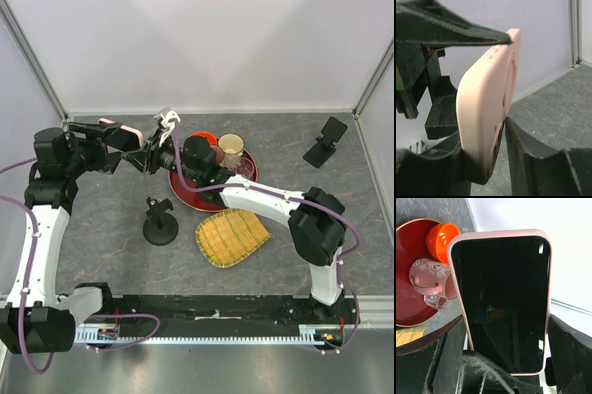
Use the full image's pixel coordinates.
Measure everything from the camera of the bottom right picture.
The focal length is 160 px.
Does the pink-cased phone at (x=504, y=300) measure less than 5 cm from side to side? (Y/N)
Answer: N
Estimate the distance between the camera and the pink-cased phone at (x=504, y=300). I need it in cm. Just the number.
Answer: 13.2
